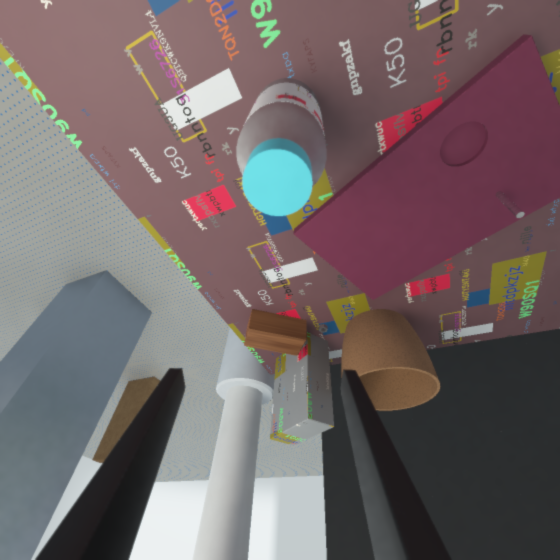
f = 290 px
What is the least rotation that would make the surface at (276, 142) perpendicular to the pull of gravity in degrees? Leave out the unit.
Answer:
90
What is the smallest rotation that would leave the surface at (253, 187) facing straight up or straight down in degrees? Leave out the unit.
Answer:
0
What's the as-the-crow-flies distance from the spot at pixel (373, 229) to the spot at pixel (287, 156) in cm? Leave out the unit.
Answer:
14.8
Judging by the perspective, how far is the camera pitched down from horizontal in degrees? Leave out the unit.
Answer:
46
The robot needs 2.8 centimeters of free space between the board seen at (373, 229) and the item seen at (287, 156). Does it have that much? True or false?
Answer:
true
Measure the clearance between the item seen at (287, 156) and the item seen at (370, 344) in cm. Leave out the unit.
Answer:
18.2
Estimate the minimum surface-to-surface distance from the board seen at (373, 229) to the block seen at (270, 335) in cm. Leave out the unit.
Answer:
7.9
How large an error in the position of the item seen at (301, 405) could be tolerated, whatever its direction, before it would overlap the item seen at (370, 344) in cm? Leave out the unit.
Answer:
1.5
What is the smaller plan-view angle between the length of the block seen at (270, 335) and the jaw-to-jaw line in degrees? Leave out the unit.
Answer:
14
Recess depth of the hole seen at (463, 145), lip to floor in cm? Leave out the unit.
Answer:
0.4
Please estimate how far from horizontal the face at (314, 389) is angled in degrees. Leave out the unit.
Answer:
90
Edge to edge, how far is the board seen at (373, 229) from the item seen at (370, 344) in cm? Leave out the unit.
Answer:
2.2
